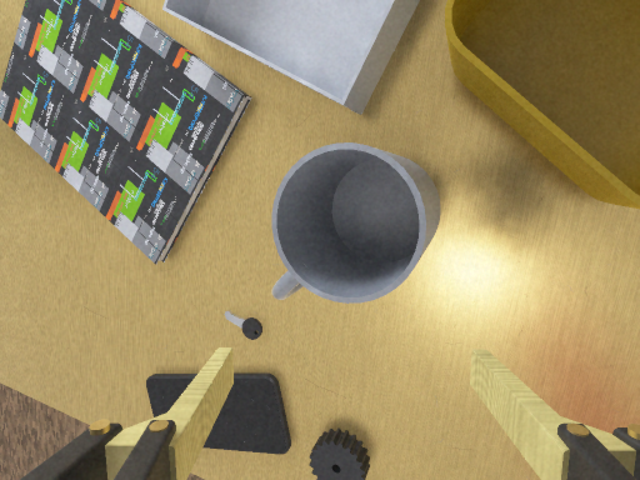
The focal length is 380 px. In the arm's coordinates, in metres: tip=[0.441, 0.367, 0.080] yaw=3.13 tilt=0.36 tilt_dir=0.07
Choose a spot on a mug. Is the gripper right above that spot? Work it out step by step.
Mug: at (351, 223)
Where the gripper would land: (404, 282)
Error right in the picture ~ -0.038 m
Error up in the picture ~ 0.042 m
Picture right, in the arm's axes = (cos(yaw), sin(yaw)) = (cos(3.13), sin(3.13)) = (-1.000, 0.012)
Picture up, in the arm's axes = (-sin(yaw), cos(yaw)) = (-0.012, -1.000)
Move = error right * picture right + error up * picture up = -0.038 * (-1.000, 0.012) + 0.042 * (-0.012, -1.000) = (0.037, -0.042) m
Goal = tip + move = (0.441, 0.367) + (0.037, -0.042) = (0.478, 0.325) m
Distance to move = sqrt(0.037**2 + (-0.042)**2) = 0.056 m
Lined up (within 0.02 m)? 0.056 >= 0.02, so no
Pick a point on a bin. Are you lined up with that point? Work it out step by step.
Bin: at (561, 79)
Where the gripper would land: (404, 282)
Error right in the picture ~ 0.084 m
Error up in the picture ~ 0.130 m
Picture right, in the arm's axes = (cos(yaw), sin(yaw)) = (cos(3.13), sin(3.13)) = (-1.000, 0.012)
Picture up, in the arm's axes = (-sin(yaw), cos(yaw)) = (-0.012, -1.000)
Move = error right * picture right + error up * picture up = 0.084 * (-1.000, 0.012) + 0.130 * (-0.012, -1.000) = (-0.086, -0.129) m
Goal = tip + move = (0.441, 0.367) + (-0.086, -0.129) = (0.355, 0.238) m
Distance to move = sqrt((-0.086)**2 + (-0.129)**2) = 0.155 m
Lined up (within 0.02 m)? 0.155 >= 0.02, so no
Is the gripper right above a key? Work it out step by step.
Key: at (246, 325)
Where the gripper would land: (404, 282)
Error right in the picture ~ -0.131 m
Error up in the picture ~ -0.052 m
Picture right, in the arm's axes = (cos(yaw), sin(yaw)) = (cos(3.13), sin(3.13)) = (-1.000, 0.012)
Picture up, in the arm's axes = (-sin(yaw), cos(yaw)) = (-0.012, -1.000)
Move = error right * picture right + error up * picture up = -0.131 * (-1.000, 0.012) + (-0.052) * (-0.012, -1.000) = (0.132, 0.050) m
Goal = tip + move = (0.441, 0.367) + (0.132, 0.050) = (0.573, 0.417) m
Distance to move = sqrt(0.132**2 + 0.050**2) = 0.141 m
Lined up (within 0.02 m)? 0.141 >= 0.02, so no
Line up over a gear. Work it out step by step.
Gear: at (339, 456)
Where the gripper would land: (404, 282)
Error right in the picture ~ -0.042 m
Error up in the picture ~ -0.141 m
Picture right, in the arm's axes = (cos(yaw), sin(yaw)) = (cos(3.13), sin(3.13)) = (-1.000, 0.012)
Picture up, in the arm's axes = (-sin(yaw), cos(yaw)) = (-0.012, -1.000)
Move = error right * picture right + error up * picture up = -0.042 * (-1.000, 0.012) + (-0.141) * (-0.012, -1.000) = (0.044, 0.140) m
Goal = tip + move = (0.441, 0.367) + (0.044, 0.140) = (0.485, 0.507) m
Distance to move = sqrt(0.044**2 + 0.140**2) = 0.147 m
Lined up before moving (within 0.02 m)? 0.147 >= 0.02, so no
